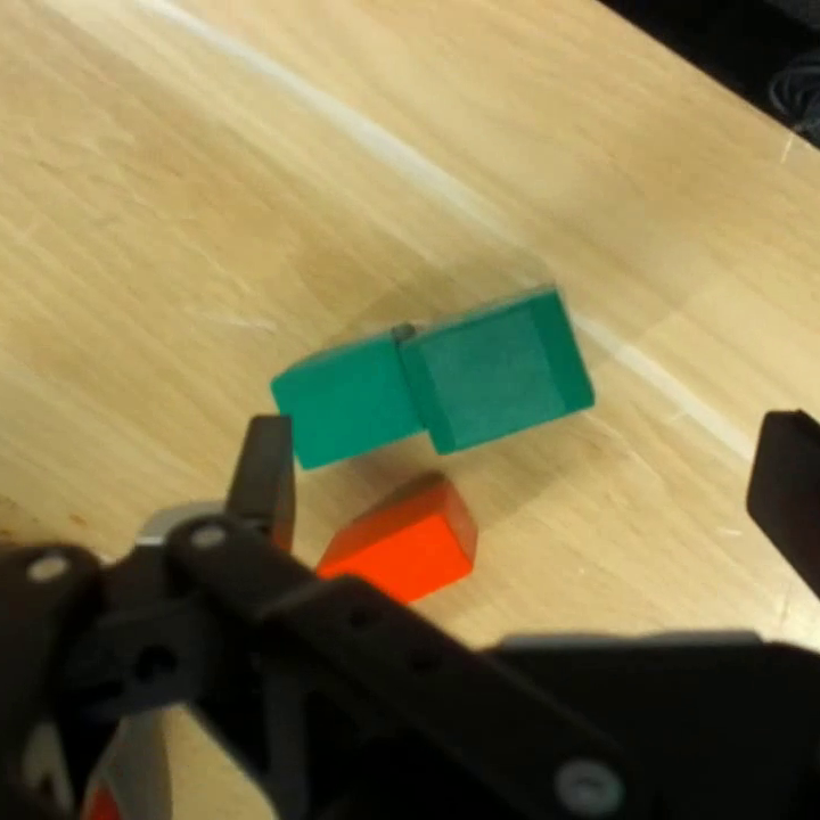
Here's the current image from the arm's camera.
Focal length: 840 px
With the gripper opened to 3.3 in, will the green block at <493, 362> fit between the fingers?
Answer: yes
